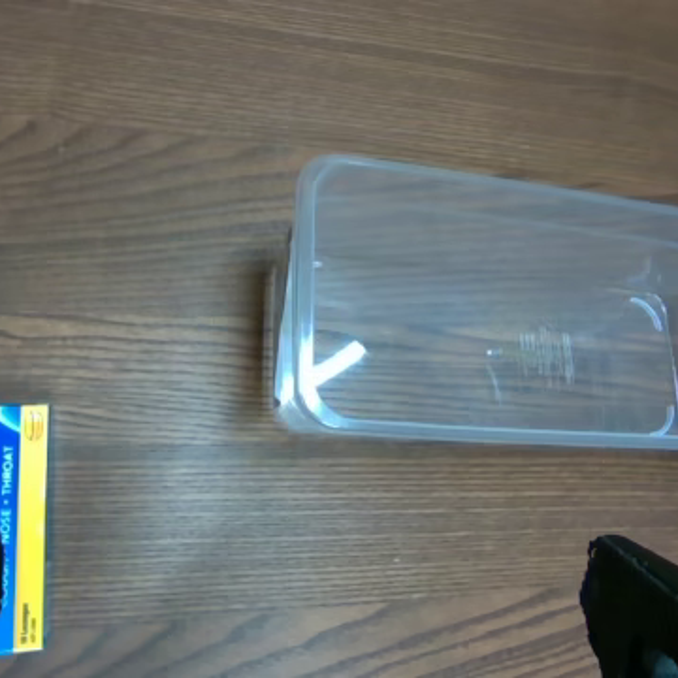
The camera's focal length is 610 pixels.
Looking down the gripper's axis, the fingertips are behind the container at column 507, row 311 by 12.1 inches.
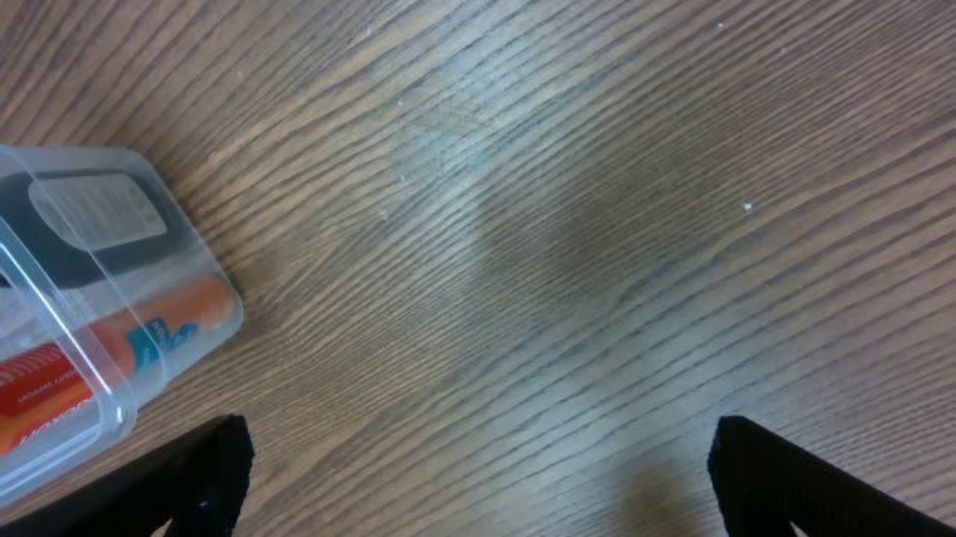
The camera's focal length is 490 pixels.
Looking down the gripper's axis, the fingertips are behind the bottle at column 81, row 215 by 4.8 inches.
